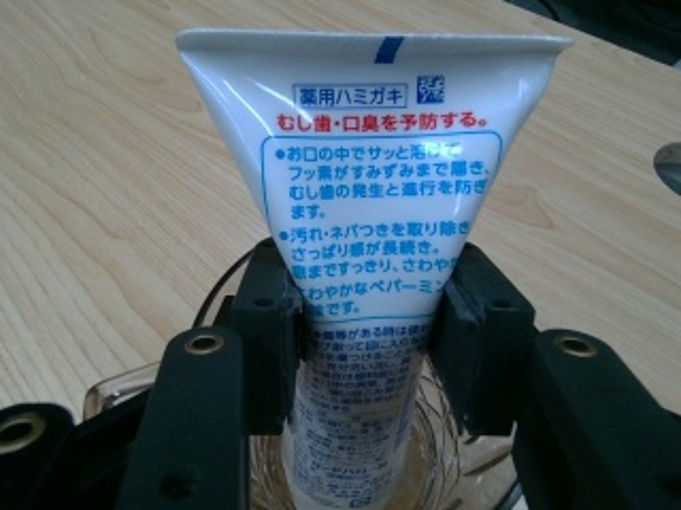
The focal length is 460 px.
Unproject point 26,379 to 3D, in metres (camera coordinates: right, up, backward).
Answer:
(-0.138, -0.055, -0.197)

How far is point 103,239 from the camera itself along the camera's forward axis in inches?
9.37

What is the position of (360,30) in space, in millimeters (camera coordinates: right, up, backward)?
(15, 165, -340)

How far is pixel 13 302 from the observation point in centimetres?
21.8

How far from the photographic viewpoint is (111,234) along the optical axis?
240 mm

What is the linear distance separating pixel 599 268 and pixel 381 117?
7.65 inches

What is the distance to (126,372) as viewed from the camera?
7.71 inches

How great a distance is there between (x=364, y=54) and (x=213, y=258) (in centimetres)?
17.5

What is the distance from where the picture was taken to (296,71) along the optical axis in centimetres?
7.4

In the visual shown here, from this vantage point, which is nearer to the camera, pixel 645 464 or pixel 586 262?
pixel 645 464

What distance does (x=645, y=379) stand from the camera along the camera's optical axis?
0.199 m

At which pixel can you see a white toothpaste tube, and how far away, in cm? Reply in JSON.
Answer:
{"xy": [375, 213], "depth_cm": 8.1}

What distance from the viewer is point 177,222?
0.244m

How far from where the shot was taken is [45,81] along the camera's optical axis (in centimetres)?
31.0

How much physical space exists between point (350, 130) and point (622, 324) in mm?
191

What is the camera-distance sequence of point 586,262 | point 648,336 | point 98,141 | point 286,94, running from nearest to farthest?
1. point 286,94
2. point 648,336
3. point 586,262
4. point 98,141

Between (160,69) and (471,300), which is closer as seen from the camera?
(471,300)

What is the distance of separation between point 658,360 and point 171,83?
1.038 ft
